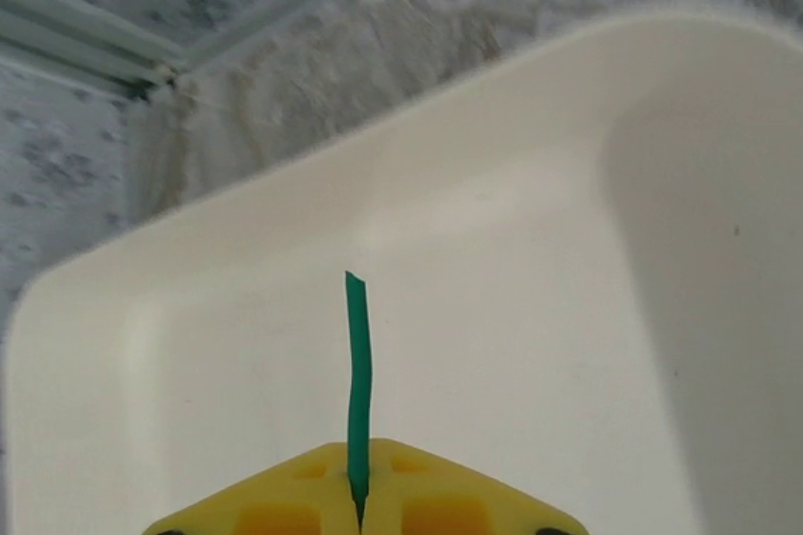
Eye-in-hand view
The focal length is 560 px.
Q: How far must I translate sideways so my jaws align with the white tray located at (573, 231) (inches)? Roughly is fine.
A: right 3 inches
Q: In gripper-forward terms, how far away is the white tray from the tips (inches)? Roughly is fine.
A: 5 inches
